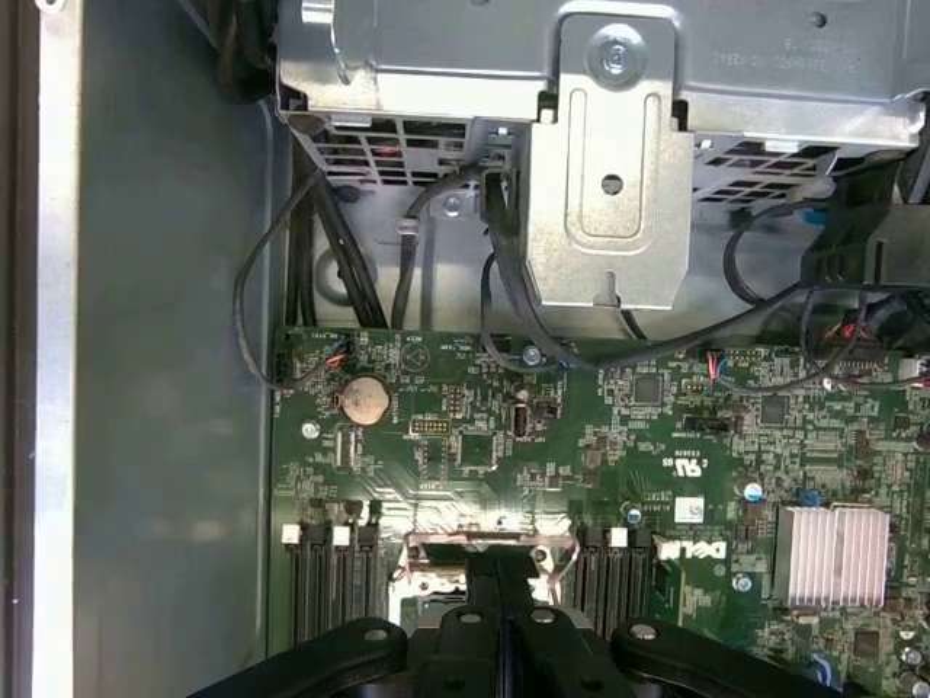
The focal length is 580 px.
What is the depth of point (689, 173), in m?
0.169
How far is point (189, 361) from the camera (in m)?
0.168
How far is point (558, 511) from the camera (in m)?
0.256
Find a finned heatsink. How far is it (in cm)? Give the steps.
Pixel: (831, 556)
Endpoints: (776, 558), (887, 558)
Apparent span = 887 − 776 = 111 px
True span ≈ 4.8 cm
Depth = focal length × true span / apparent span = 580 × 4.8 / 111 = 25.1 cm
